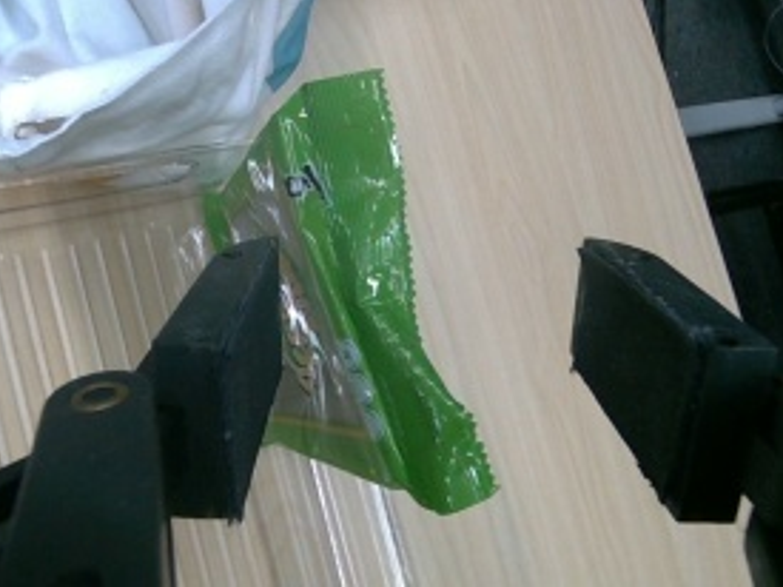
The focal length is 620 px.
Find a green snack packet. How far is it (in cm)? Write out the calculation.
Location: (368, 414)
Edge pixels: (282, 109), (387, 485)
Size in the image = sqrt((387 - 282)^2 + (485 - 109)^2) = 390 px
Physical size: about 10.2 cm
Distance = focal length * physical size / size in the image = 620 * 10.2 / 390 = 16.2 cm
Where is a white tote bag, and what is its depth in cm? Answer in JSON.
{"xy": [9, 38], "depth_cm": 24.7}
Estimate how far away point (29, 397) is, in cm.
24.8
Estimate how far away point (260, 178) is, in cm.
18.6
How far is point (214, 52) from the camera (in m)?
0.198
